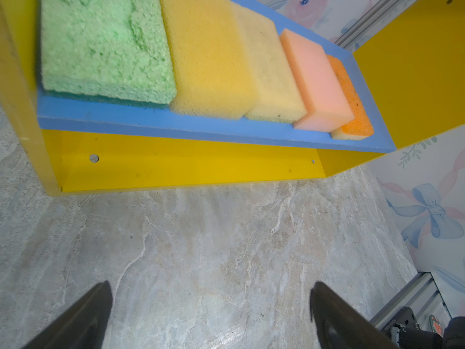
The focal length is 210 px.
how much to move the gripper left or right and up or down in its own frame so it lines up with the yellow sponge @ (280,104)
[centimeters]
Right 6.6 centimeters, then up 5.7 centimeters.
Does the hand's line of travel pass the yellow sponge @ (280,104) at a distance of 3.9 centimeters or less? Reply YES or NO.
NO.
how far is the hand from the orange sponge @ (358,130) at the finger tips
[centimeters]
Approximately 26.7 centimeters.
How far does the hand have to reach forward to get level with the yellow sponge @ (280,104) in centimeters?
Approximately 13.1 centimeters.
